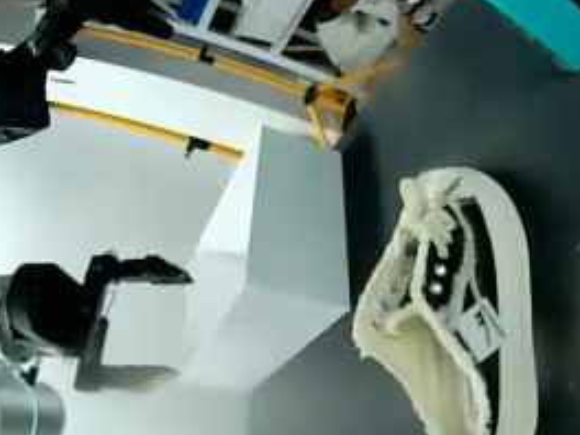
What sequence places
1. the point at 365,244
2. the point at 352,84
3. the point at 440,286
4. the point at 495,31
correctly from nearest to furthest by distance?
the point at 440,286 → the point at 495,31 → the point at 365,244 → the point at 352,84

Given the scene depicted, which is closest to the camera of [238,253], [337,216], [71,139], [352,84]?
[337,216]

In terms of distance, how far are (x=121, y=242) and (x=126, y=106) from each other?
888 mm

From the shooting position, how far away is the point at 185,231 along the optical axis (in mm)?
2036

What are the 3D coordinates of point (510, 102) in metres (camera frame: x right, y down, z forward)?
(0.206, -0.121, 0.406)

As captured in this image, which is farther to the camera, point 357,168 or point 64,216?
point 64,216

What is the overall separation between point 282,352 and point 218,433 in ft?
3.665

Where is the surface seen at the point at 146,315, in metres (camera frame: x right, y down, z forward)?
(-0.578, 0.365, 1.761)

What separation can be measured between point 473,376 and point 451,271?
77 mm

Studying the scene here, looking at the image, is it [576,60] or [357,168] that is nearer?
[576,60]

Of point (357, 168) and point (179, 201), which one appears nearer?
point (357, 168)

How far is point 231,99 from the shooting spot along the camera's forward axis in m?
2.387

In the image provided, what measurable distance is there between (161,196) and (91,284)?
1.725 m

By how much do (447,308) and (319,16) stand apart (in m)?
2.589

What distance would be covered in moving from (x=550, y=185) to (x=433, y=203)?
0.322 ft

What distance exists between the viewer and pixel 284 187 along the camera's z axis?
0.651 m

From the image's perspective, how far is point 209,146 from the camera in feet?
5.659

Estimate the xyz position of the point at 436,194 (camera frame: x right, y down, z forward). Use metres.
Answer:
(0.122, -0.022, 0.380)

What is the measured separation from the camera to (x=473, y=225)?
338 mm

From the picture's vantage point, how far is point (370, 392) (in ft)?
1.563

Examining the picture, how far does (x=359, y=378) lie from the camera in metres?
0.507

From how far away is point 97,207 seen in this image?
193.7 centimetres

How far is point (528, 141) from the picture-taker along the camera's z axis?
0.370m
